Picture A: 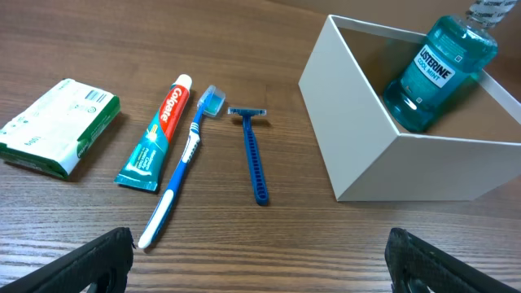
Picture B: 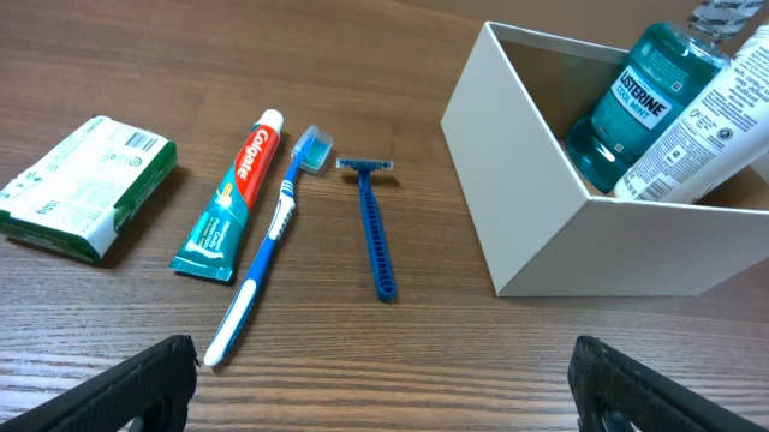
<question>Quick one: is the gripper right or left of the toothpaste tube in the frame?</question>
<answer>right</answer>
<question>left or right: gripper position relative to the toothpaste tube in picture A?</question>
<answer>right</answer>
